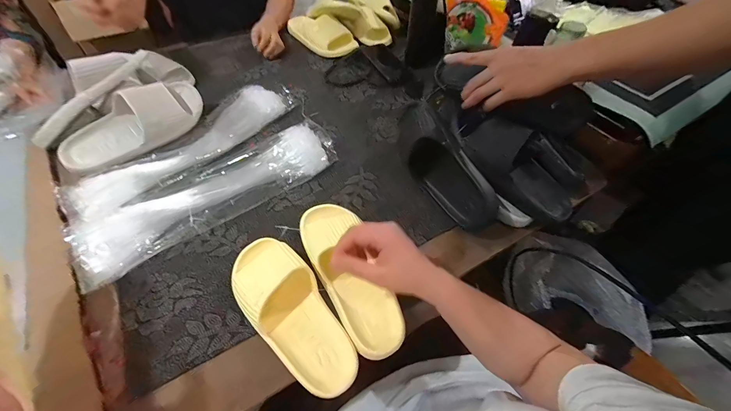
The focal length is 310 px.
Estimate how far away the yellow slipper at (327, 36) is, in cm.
92.8
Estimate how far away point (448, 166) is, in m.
0.497
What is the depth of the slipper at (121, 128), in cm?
60.8
